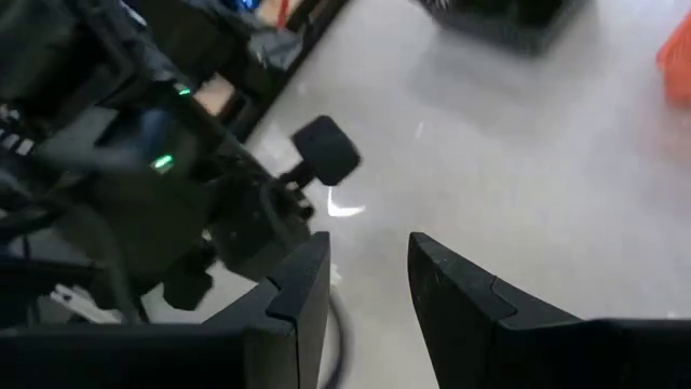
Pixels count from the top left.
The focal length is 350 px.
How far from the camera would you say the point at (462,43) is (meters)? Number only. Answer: 0.385
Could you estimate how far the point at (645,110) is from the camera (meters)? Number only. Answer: 0.280
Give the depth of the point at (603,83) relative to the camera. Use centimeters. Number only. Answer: 30.2
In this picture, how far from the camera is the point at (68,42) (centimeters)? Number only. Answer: 18.1
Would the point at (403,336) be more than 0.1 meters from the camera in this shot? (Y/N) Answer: Y
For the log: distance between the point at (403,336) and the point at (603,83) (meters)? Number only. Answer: 0.282
